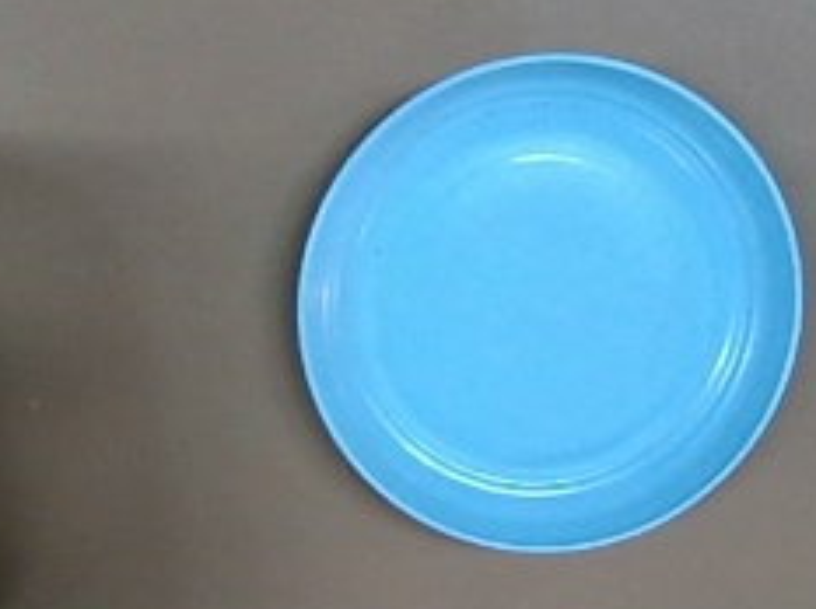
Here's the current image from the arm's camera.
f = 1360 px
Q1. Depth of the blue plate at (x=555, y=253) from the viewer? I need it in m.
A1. Maybe 0.54 m.

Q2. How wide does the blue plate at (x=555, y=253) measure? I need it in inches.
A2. I'd estimate 8 in.

